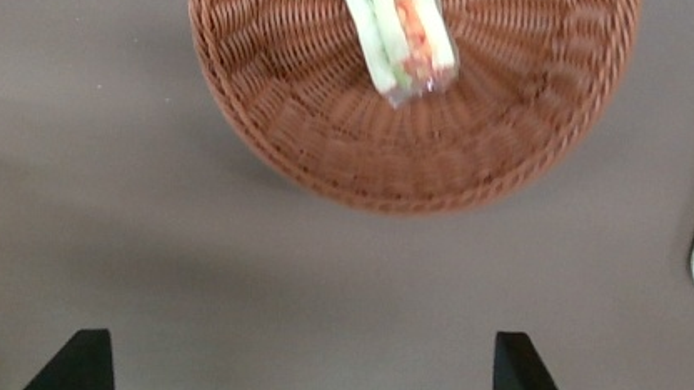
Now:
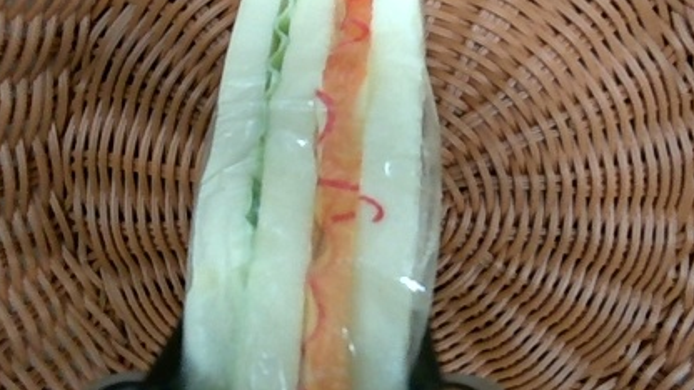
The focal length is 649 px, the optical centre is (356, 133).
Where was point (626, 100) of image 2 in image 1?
out of view
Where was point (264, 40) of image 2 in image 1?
out of view
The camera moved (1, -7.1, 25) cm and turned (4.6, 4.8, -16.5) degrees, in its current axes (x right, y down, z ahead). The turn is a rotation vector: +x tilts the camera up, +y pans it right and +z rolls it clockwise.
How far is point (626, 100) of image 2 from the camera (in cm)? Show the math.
In image 1: out of view, so can't triangulate
Depth ~ 20.8 cm
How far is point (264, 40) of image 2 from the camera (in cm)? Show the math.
In image 1: out of view, so can't triangulate
Depth ~ 15.3 cm
